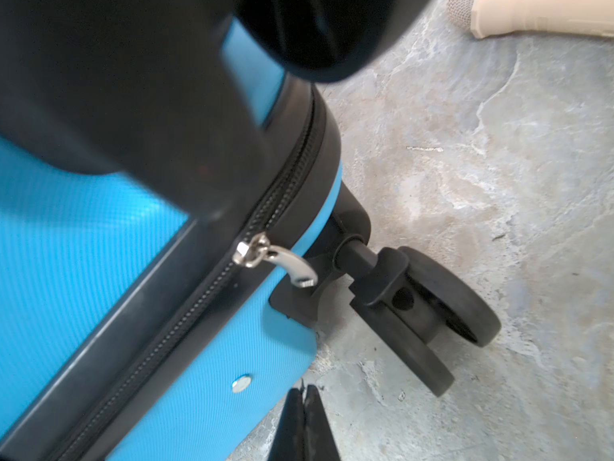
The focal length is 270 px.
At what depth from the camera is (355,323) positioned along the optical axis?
0.181 metres

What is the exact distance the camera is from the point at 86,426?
79 mm

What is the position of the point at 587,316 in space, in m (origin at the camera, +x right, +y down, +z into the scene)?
(0.134, 0.039, 0.133)

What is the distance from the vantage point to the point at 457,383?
0.143 metres

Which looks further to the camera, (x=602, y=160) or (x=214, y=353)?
(x=602, y=160)

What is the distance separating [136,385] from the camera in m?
0.081

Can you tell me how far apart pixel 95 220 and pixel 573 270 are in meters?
0.206

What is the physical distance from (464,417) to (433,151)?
165mm

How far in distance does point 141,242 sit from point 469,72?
26.7cm

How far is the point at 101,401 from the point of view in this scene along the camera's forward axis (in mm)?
79

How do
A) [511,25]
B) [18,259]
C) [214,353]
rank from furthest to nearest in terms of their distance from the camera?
[511,25], [214,353], [18,259]

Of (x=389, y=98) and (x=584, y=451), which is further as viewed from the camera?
(x=389, y=98)

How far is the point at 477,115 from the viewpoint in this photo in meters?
0.210

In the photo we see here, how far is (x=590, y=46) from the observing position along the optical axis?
0.194m

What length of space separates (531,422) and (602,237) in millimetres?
95

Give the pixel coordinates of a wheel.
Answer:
(445,298)

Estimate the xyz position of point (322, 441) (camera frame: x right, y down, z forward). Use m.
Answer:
(0.004, 0.050, 0.066)

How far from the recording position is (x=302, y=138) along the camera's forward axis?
0.084m
